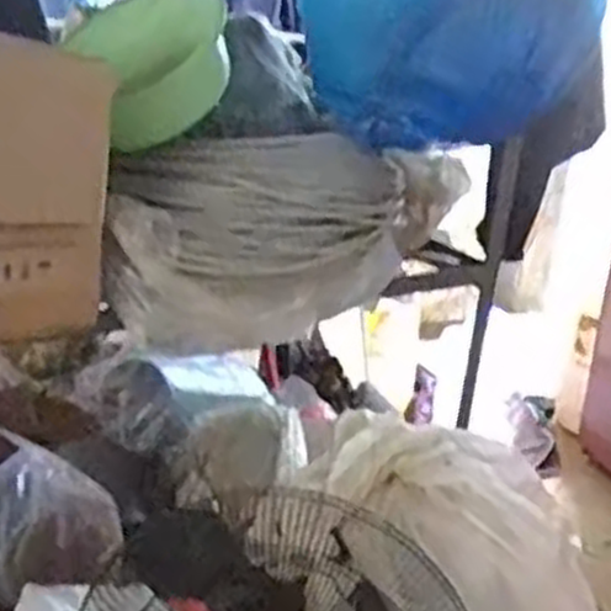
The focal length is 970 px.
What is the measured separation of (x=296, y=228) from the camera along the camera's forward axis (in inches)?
40.52

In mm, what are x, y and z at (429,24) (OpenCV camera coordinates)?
(139, -315, 1084)

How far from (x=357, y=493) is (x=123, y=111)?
0.54m

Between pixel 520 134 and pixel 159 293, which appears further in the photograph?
pixel 520 134

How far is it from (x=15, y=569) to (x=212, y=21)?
789 mm

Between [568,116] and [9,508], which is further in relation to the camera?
[9,508]

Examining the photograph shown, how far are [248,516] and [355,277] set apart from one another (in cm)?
34.7

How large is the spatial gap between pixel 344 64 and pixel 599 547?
1415 mm

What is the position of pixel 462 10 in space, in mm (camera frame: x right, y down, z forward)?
(177, -332, 1089)

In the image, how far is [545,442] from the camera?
2375 millimetres

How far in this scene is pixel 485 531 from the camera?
1.18 m

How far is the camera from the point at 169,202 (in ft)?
3.42

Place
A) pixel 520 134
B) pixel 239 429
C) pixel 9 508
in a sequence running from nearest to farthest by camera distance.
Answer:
pixel 520 134 < pixel 9 508 < pixel 239 429

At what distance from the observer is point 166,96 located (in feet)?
3.46

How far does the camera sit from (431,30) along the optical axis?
1088 millimetres

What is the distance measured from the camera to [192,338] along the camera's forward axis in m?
1.05

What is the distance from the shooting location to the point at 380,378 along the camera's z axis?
8.244 feet

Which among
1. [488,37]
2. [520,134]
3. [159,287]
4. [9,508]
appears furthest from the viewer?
[9,508]

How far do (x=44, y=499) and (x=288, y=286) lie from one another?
0.57 m

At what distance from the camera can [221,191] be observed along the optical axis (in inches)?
41.27

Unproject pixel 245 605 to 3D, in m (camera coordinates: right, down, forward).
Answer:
(-0.070, 0.354, 1.155)

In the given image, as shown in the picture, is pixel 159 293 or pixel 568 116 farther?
pixel 568 116

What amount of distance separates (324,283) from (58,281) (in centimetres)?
28.2
